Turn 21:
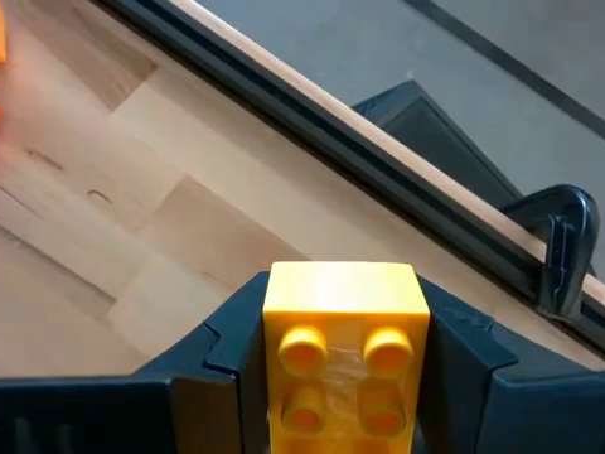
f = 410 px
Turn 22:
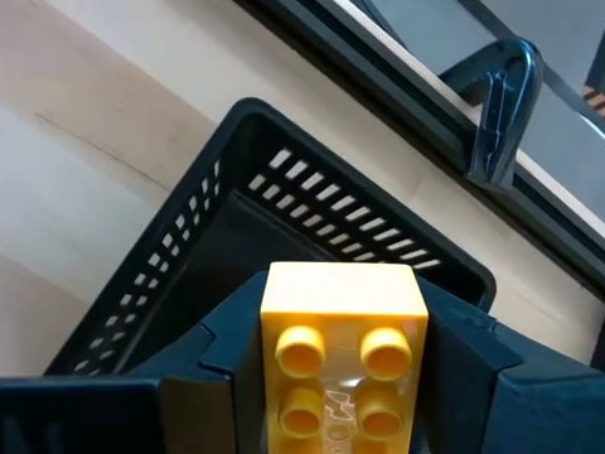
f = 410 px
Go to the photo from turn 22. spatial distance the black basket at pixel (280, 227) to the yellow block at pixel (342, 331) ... 10.3 centimeters
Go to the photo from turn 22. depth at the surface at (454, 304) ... 8.7 centimeters
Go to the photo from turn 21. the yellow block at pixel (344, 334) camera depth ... 7.9 centimeters
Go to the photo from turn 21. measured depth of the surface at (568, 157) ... 135.8 centimeters
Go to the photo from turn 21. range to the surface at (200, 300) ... 21.3 centimeters
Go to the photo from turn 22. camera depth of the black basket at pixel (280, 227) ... 18.2 centimeters
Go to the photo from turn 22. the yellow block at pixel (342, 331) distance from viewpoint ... 8.2 centimeters
